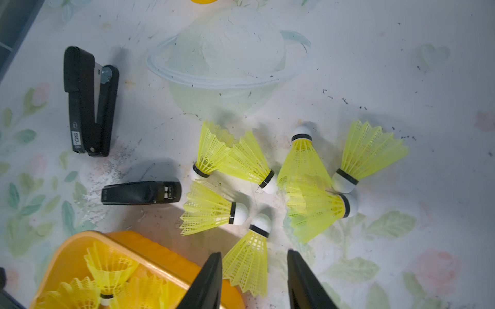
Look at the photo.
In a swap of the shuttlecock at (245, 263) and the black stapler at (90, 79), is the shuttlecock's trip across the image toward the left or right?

left

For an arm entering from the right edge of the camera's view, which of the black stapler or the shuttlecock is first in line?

the shuttlecock

